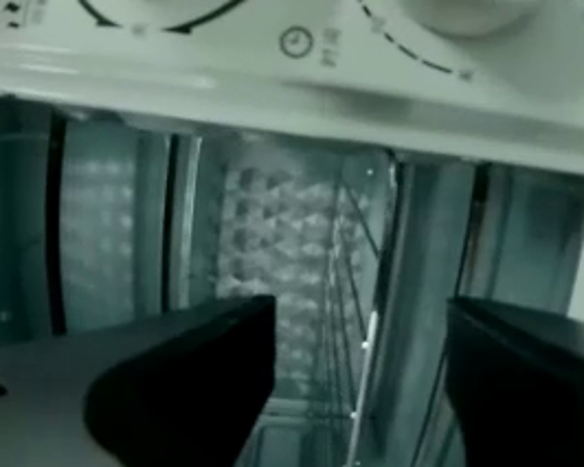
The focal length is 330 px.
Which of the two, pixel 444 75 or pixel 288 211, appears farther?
pixel 288 211

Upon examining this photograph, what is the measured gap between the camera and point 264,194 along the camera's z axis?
0.321 meters

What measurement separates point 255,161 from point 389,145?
256mm

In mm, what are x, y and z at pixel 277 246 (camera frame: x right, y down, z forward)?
(-14, 13, 336)

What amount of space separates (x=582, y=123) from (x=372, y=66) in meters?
0.051

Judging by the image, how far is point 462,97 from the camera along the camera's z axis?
0.054 meters

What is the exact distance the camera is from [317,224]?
0.327m

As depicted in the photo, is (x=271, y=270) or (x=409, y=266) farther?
(x=271, y=270)

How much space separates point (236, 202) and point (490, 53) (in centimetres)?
29.0

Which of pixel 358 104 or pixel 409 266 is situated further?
pixel 409 266

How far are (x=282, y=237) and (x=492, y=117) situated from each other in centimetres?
28.2

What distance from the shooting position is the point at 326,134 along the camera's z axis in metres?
0.064

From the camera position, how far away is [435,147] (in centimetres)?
6.4

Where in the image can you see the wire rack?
(356,334)

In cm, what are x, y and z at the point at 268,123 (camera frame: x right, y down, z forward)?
(-0.5, -2.2, 6.4)

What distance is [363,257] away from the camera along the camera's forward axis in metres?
0.327

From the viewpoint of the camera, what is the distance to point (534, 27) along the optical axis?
4.7 cm

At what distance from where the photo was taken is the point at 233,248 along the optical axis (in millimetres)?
339
